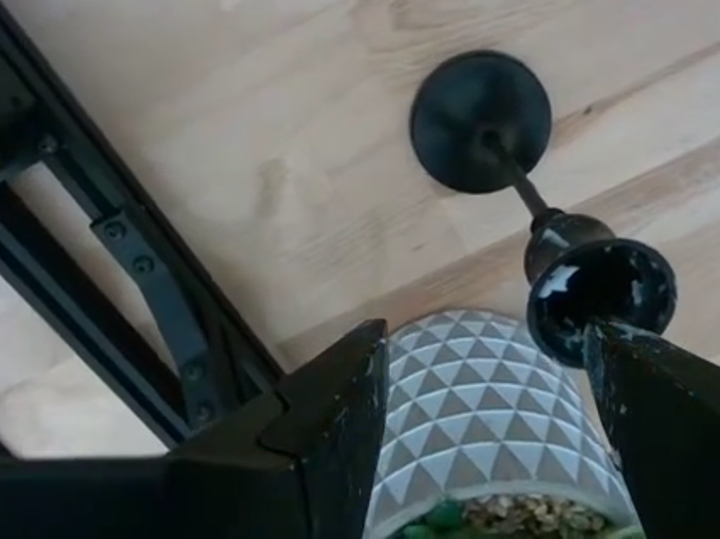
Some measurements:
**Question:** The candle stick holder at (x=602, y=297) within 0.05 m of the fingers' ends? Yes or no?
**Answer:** yes

